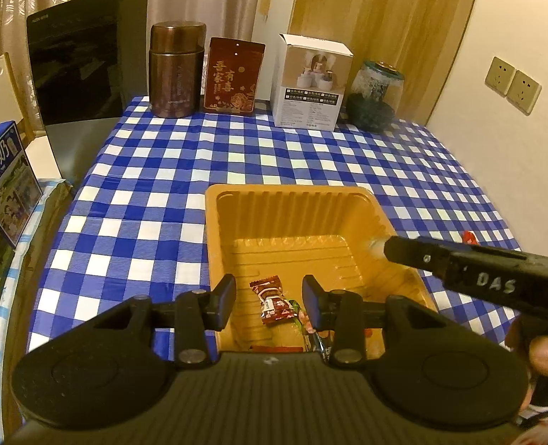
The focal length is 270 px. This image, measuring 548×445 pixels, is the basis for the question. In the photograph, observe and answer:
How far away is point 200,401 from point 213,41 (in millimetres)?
525

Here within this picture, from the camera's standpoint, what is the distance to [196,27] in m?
0.38

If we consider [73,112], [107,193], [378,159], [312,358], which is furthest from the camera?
[73,112]

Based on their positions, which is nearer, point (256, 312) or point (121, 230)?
point (256, 312)

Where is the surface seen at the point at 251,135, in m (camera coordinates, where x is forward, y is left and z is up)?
(0.486, 0.043, 0.166)

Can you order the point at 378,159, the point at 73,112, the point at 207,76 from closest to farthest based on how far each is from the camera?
the point at 207,76 → the point at 378,159 → the point at 73,112

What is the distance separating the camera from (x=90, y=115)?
59.0 centimetres

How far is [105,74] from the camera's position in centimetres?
51.5

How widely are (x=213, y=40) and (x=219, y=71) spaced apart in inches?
2.70

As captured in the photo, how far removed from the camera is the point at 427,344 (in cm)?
5.9

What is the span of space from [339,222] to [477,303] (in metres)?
0.26

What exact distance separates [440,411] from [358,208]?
0.31 meters

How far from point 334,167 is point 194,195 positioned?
250 millimetres

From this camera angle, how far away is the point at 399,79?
0.49 m

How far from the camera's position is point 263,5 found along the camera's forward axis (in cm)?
72.1

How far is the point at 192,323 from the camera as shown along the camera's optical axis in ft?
0.25

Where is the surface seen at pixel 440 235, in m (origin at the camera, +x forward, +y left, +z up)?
(0.392, -0.287, -0.023)

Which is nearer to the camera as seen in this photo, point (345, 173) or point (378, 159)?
point (345, 173)

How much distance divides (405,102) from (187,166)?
2.123 ft

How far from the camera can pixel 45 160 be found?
645 millimetres

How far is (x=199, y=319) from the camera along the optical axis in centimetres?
7.9

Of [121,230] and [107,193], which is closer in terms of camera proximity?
[121,230]

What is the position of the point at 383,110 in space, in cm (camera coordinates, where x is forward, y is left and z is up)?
(54.7, -25.8, 26.1)
